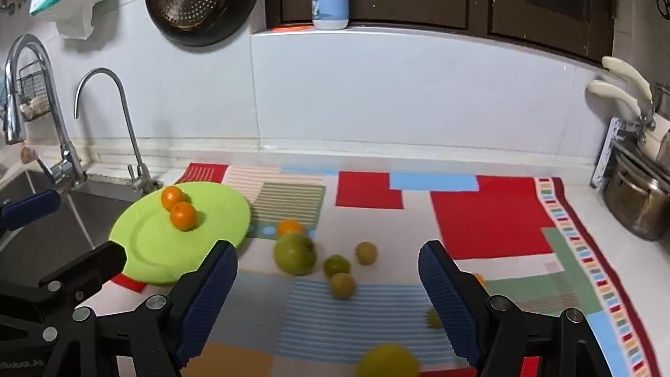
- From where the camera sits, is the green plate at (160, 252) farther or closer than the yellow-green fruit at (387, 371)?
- farther
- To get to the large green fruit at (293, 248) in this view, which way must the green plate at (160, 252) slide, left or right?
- right
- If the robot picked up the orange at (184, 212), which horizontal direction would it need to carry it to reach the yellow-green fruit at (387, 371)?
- right
